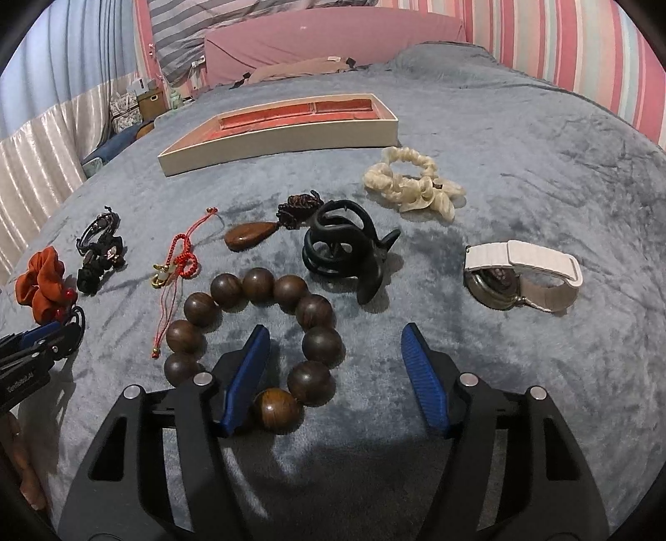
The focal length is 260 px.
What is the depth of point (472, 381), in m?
0.066
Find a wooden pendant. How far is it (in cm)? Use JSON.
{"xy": [241, 237], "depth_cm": 17.2}
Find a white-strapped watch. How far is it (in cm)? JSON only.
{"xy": [493, 267], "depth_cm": 13.9}
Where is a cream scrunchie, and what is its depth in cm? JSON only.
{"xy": [431, 190], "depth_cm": 17.5}
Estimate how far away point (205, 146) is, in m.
0.279
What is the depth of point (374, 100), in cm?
40.4
